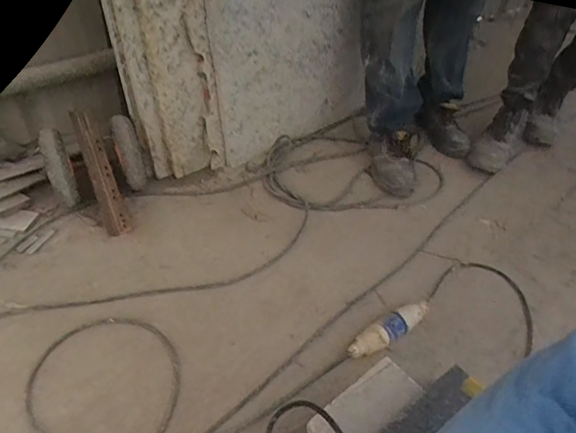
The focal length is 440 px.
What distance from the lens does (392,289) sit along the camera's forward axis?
38.96 inches

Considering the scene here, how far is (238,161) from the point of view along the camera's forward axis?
1288mm

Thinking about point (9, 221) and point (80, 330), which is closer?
point (80, 330)

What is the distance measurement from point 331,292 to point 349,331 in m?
0.096

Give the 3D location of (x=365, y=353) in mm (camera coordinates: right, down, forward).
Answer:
(148, 262, 848)

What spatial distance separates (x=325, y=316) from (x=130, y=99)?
703mm

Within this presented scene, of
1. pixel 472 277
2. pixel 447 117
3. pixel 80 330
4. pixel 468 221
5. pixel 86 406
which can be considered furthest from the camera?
pixel 447 117

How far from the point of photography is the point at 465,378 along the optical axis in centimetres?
63.1

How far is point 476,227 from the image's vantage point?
1.160 metres

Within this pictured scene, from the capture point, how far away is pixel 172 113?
1126 mm

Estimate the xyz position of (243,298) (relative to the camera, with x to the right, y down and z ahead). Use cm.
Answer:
(-9.5, 17.3, 94.1)

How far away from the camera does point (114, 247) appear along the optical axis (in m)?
1.029

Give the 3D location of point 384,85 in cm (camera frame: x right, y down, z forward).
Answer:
(26.3, -35.6, 120.9)

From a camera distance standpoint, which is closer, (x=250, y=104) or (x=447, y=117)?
(x=250, y=104)

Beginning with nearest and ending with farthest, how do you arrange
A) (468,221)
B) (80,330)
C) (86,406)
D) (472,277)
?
(86,406)
(80,330)
(472,277)
(468,221)

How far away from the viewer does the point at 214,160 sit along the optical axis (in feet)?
4.130

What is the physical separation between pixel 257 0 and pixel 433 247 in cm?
73.5

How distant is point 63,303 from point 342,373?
591 mm

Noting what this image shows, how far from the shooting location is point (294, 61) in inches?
48.88

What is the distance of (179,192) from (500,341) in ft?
2.770

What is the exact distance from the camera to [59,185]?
102.7 cm

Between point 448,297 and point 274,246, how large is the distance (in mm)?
406

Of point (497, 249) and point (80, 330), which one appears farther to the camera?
point (497, 249)
